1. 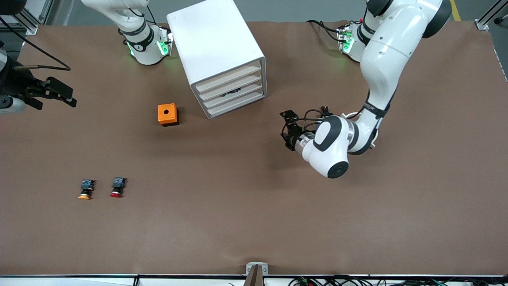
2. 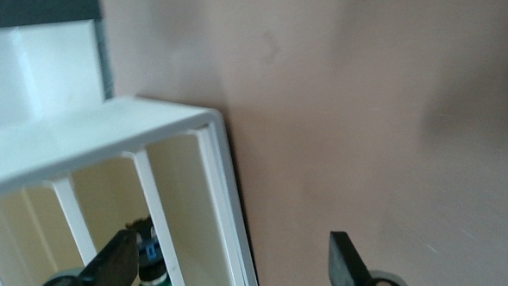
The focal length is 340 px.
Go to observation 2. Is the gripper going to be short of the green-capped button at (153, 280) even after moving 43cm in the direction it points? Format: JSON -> {"answer": false}
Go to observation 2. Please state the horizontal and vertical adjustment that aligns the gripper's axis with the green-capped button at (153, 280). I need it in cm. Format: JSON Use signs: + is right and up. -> {"right_cm": -9.5, "up_cm": -11.9}
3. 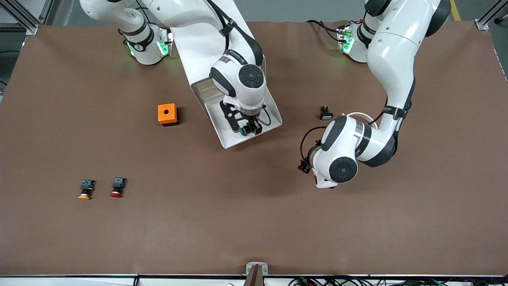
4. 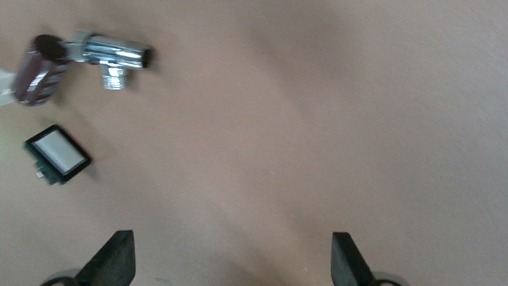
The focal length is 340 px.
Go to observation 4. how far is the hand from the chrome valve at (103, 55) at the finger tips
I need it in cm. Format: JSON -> {"answer_cm": 16.7}
